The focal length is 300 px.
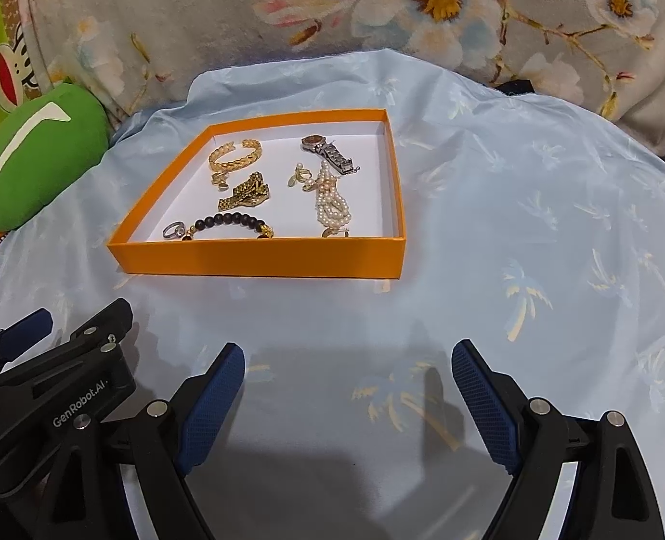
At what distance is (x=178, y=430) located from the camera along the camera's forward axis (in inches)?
2.49

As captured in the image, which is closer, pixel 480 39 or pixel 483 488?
pixel 483 488

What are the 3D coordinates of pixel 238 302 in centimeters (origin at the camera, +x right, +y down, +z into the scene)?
(-5.5, 1.9, 16.7)

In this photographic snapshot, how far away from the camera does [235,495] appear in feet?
0.315

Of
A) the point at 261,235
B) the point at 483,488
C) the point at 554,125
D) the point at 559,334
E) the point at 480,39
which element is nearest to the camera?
the point at 483,488

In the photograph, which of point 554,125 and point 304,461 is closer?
point 304,461

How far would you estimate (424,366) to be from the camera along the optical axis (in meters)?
0.132

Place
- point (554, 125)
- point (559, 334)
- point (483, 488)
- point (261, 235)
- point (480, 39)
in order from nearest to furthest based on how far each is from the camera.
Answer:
point (483, 488) → point (559, 334) → point (261, 235) → point (554, 125) → point (480, 39)

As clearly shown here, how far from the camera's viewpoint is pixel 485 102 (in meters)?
0.284

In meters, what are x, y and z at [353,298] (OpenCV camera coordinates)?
(0.012, 0.015, 0.163)

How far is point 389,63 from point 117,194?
14.81 inches

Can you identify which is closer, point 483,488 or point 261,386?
point 483,488

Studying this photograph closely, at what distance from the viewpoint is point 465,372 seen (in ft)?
0.306

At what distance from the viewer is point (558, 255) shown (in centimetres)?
16.9

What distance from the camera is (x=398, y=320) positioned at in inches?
5.93

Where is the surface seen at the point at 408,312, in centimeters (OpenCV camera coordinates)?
(4.0, 2.2, 15.3)

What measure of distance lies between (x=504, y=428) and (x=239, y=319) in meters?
0.139

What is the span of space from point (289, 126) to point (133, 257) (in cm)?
21.5

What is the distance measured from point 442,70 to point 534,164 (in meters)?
0.166

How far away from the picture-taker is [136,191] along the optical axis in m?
0.276

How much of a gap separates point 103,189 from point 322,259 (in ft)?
1.088

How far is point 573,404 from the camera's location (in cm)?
10.2

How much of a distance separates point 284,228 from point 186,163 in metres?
0.152
